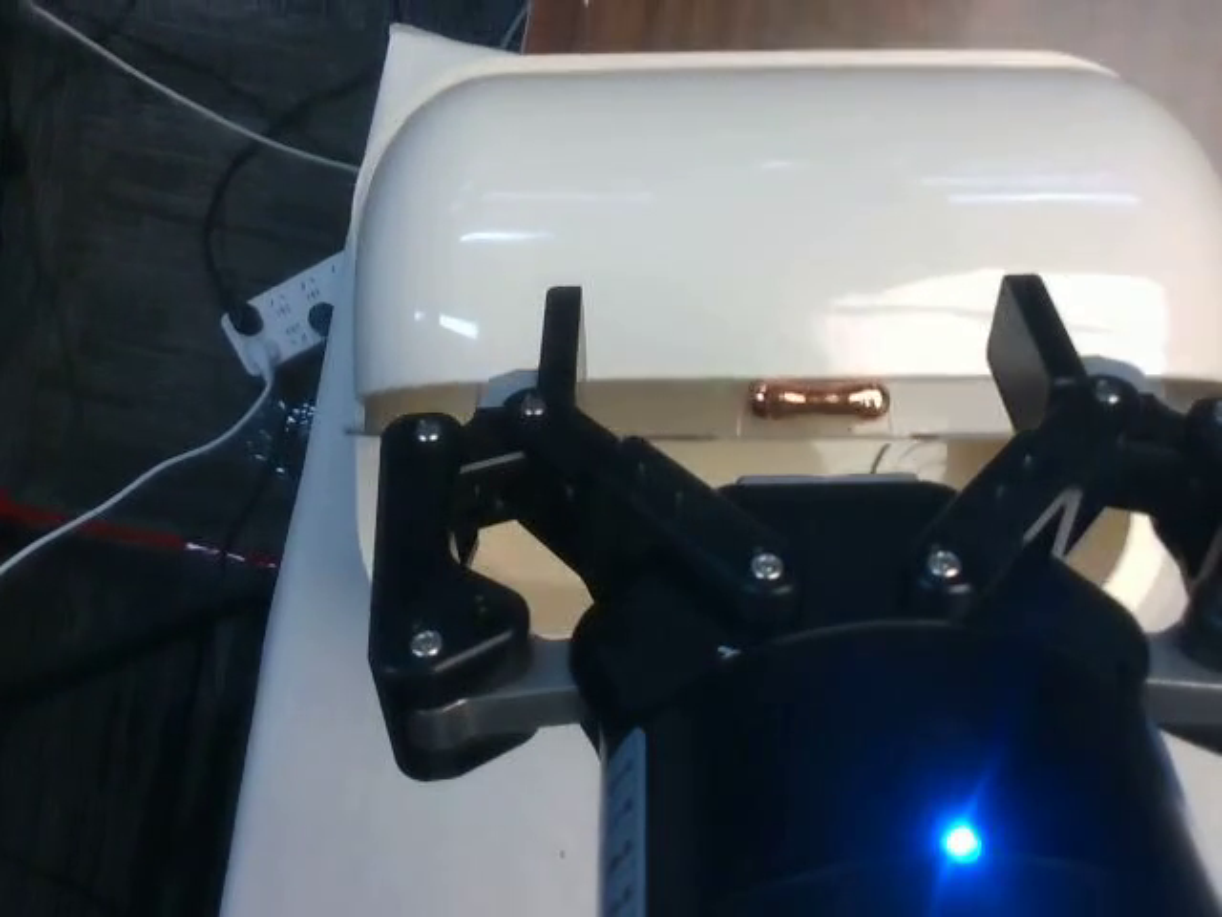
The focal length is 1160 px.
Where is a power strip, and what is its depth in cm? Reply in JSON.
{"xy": [289, 325], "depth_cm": 141.3}
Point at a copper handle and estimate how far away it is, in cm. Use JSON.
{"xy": [816, 402], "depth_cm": 36.1}
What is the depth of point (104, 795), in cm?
146.6
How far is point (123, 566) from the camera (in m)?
1.466
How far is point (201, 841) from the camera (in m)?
1.456
